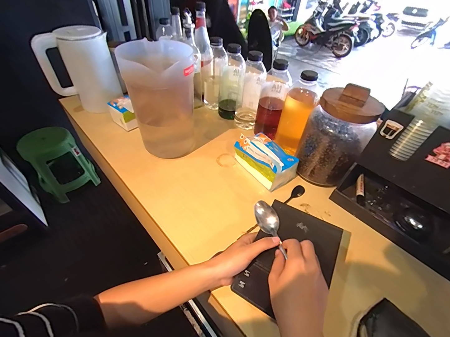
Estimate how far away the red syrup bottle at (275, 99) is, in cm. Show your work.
Edges: (286, 59), (261, 133)
Real size ≈ 23.1 cm
Size in pixels = √((286 - 261)² + (133 - 59)²) = 78 px
Focal length ≈ 210 px
Distance from the camera = focal length × real size / size in pixels = 210 × 23.1 / 78 = 62.2 cm
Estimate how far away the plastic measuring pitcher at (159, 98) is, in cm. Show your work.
Edges: (160, 40), (161, 158)
Real size ≈ 30.6 cm
Size in pixels = √((161 - 160)² + (158 - 40)²) = 118 px
Distance from the camera = focal length × real size / size in pixels = 210 × 30.6 / 118 = 54.5 cm
